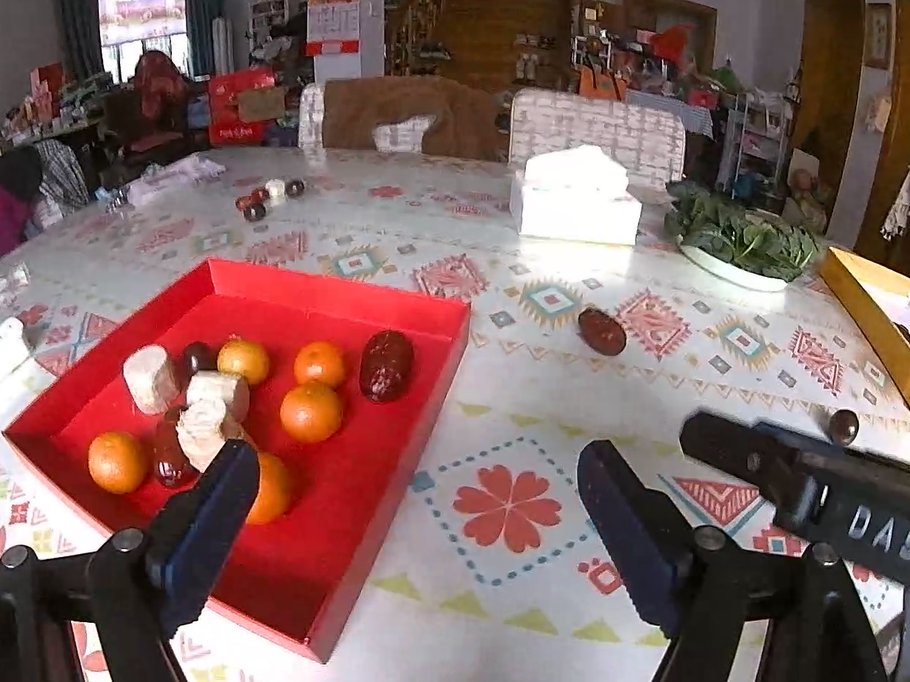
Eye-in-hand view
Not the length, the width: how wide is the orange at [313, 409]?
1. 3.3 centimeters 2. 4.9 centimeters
1
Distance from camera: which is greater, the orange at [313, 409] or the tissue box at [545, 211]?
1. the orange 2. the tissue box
2
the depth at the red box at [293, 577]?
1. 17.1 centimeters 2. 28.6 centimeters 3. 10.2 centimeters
1
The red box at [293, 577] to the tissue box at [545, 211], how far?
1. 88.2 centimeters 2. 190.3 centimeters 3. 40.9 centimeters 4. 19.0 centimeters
3
